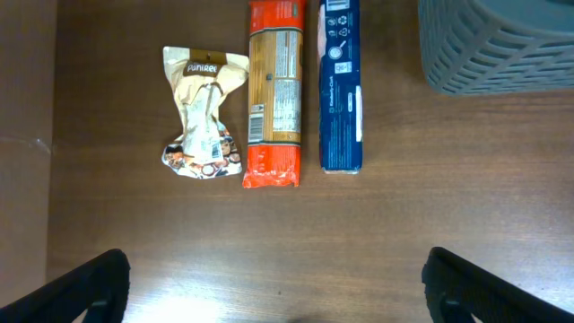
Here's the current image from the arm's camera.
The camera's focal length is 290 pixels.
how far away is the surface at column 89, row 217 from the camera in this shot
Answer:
541 mm.
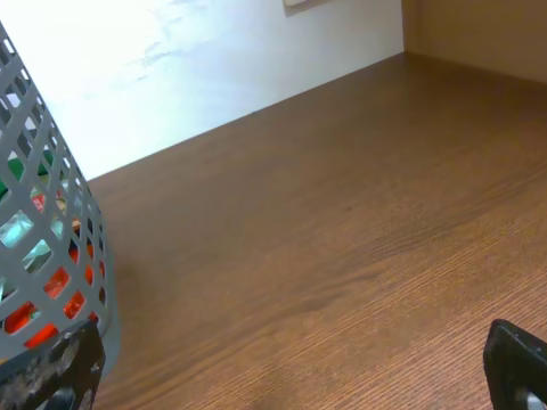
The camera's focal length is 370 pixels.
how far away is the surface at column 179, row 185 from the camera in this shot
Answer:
510 mm.
